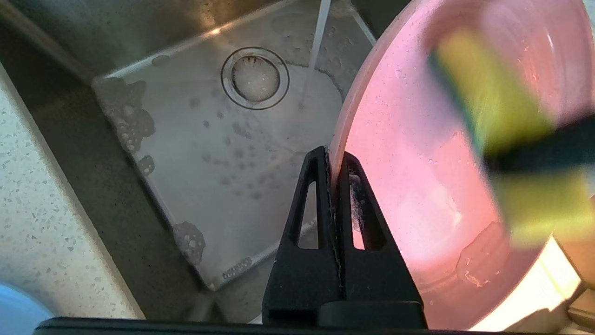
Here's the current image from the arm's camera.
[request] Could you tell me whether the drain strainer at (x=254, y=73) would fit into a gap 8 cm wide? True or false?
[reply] false
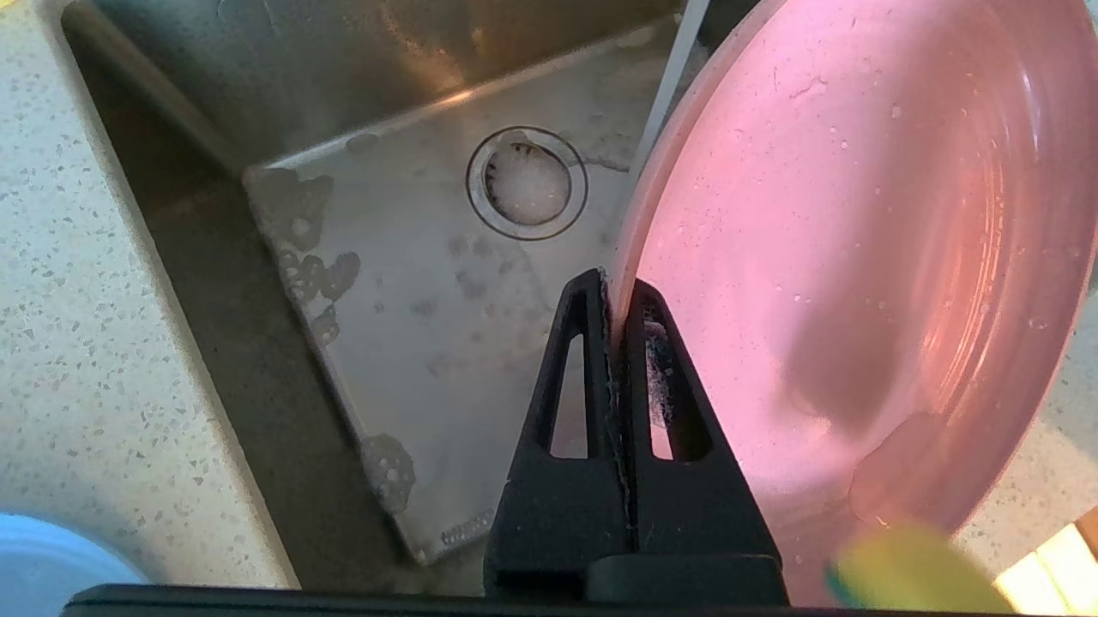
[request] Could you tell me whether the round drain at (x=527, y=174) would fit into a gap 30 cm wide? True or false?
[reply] true
